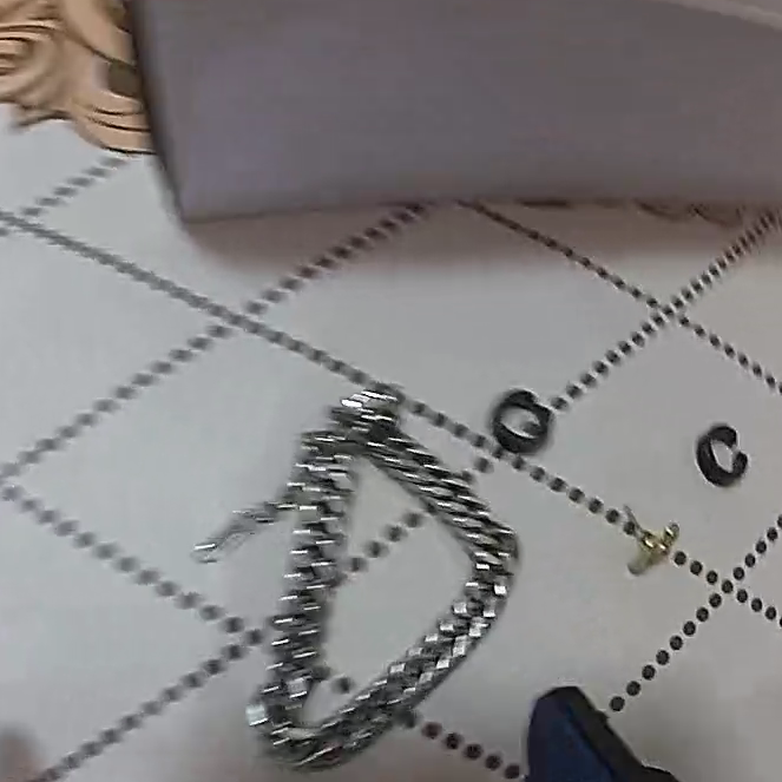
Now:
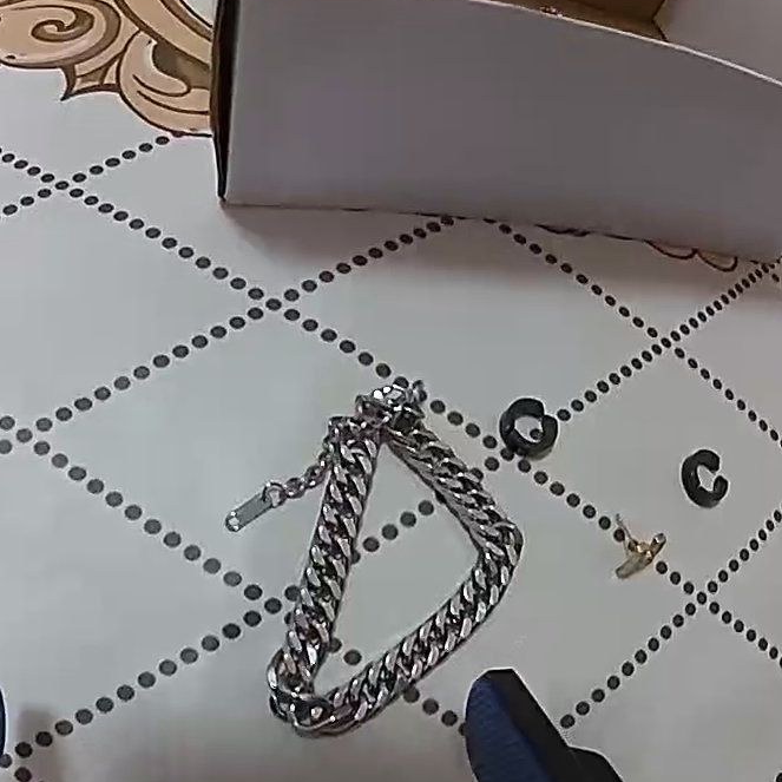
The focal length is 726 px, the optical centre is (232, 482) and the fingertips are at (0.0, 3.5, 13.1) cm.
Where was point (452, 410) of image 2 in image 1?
[435, 412]
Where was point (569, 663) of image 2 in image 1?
[586, 671]
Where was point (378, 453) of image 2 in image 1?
[355, 466]
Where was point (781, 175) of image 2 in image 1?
[768, 115]
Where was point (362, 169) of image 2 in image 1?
[316, 166]
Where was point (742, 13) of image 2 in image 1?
out of view
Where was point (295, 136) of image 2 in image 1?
[239, 142]
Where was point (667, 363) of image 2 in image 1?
[670, 334]
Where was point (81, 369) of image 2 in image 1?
[45, 409]
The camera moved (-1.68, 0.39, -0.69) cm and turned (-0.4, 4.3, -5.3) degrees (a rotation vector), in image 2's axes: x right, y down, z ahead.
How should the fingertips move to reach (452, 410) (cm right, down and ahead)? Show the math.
In image 1: (435, 412)
Lens distortion: small
Corrected for the turn = (435, 412) rotated by (0.4, -4.3, 5.3) degrees = (383, 424)
Disparity in x = 383 - 452 = -69 px
Pixels from centre = 383 - 232 = 151 px
Depth = (focal length × move right - pixels from centre × move ahead) / disparity = (726 × (-1.68) - 151 × (-0.69)) / (-69) = (-1219.68 - (-104.19)) / (-69) = -1115.49 / (-69) = 16.2 cm
Right of the camera ≈ 5.1 cm
Down from the camera ≈ -1.7 cm
Offset = (right, down, depth) - fingertips = (5.1, -1.7, 16.2) - (0.0, 3.5, 13.1) = (5.1, -5.2, 3.1) cm
Is that point where the fingertips would close? no
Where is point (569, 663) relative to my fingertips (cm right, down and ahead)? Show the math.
In image 1: (586, 671)
Lens distortion: large, but it mostly cancels out here
Corrected for the turn = (586, 671) rotated by (0.4, -4.3, 5.3) degrees = (502, 688)
Disparity in x = 502 - 569 = -67 px
Pixels from centre = 502 - 232 = 270 px
Depth = (focal length × move right - pixels from centre × move ahead) / disparity = (726 × (-1.68) - 270 × (-0.69)) / (-67) = (-1219.68 - (-186.3)) / (-67) = -1033.38 / (-67) = 15.4 cm
Right of the camera ≈ 7.9 cm
Down from the camera ≈ 4.3 cm
Offset = (right, down, depth) - fingertips = (7.9, 4.3, 15.4) - (0.0, 3.5, 13.1) = (7.9, 0.8, 2.3) cm
Is that point where the fingertips would close? no
